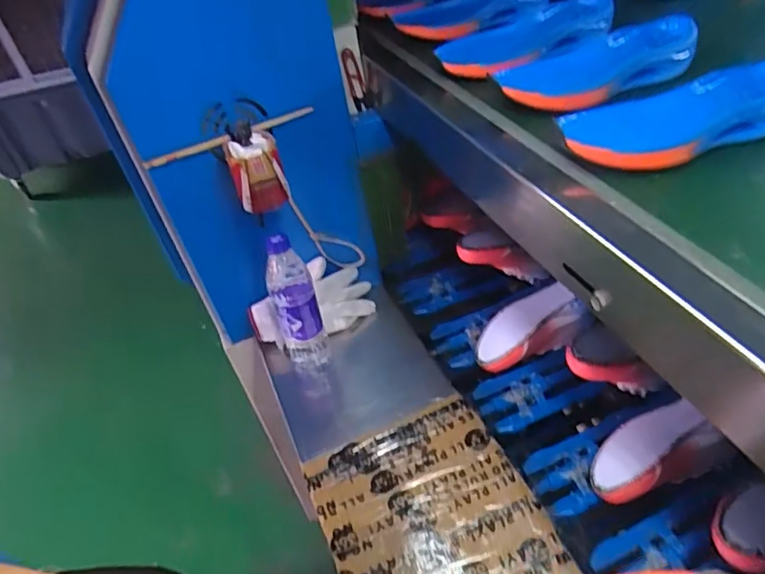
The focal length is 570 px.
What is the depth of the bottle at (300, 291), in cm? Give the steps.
Endpoints: (276, 234), (309, 363)
True size ≈ 19.3 cm
Size in the image = √((309 - 276)² + (363 - 234)²) = 133 px
Distance from the camera = focal length · true size / size in the image = 570 · 19.3 / 133 = 82.7 cm
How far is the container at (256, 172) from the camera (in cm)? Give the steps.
Endpoints: (254, 130), (278, 210)
True size ≈ 10.9 cm
Size in the image = √((278 - 254)² + (210 - 130)²) = 84 px
Distance from the camera = focal length · true size / size in the image = 570 · 10.9 / 84 = 74.0 cm
